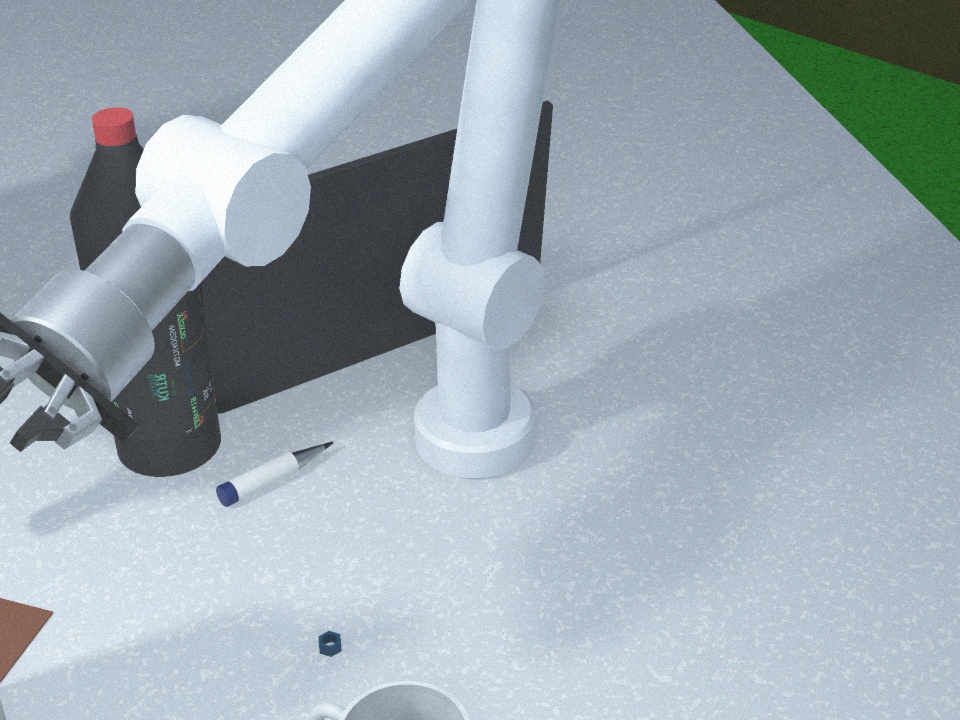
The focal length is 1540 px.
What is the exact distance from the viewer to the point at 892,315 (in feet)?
4.761

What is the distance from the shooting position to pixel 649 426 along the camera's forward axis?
1.324 metres

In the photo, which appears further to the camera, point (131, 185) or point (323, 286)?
point (323, 286)

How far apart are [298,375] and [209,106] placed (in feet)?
1.842

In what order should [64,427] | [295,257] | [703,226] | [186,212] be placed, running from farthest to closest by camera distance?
[703,226]
[295,257]
[186,212]
[64,427]

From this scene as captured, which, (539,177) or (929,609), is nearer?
(929,609)

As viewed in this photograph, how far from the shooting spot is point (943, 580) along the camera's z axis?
1.172 metres

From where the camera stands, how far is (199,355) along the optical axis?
1.239 metres

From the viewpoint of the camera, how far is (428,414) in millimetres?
1286

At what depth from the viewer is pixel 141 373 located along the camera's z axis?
1215 millimetres

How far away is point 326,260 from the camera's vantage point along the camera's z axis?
1303mm

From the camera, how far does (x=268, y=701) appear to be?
108.6cm

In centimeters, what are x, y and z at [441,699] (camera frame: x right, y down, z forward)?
(-2.4, 21.3, 96.7)

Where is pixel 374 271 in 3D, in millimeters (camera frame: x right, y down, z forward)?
(-92, -77, 1342)

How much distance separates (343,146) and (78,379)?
86.7 centimetres

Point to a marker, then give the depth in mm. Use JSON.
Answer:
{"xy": [266, 474], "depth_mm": 1256}

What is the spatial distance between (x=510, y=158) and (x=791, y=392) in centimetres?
37.8

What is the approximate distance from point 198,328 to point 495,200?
265 millimetres
